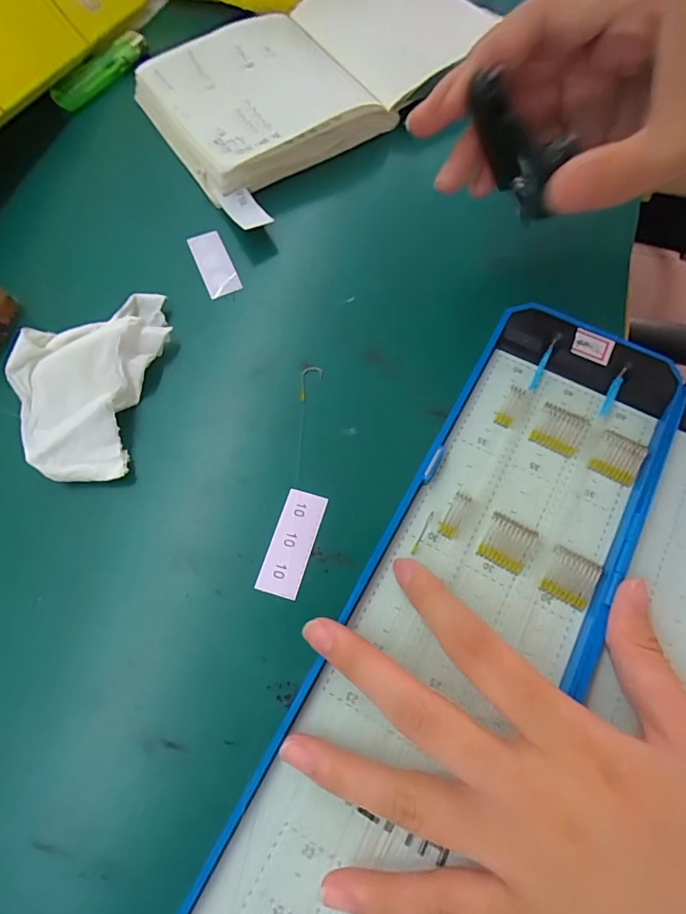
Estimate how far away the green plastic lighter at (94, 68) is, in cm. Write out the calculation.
Endpoints: (56, 105), (145, 38)
True size ≈ 7.6 cm
Size in the image = √((145 - 56)² + (105 - 38)²) = 111 px
Focal length ≈ 450 px
Distance = focal length × true size / size in the image = 450 × 7.6 / 111 = 30.8 cm
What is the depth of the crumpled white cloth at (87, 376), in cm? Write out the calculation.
Endpoints: (126, 300), (125, 475)
True size ≈ 8.5 cm
Size in the image = √((126 - 125)² + (475 - 300)²) = 175 px
Distance = focal length × true size / size in the image = 450 × 8.5 / 175 = 21.9 cm
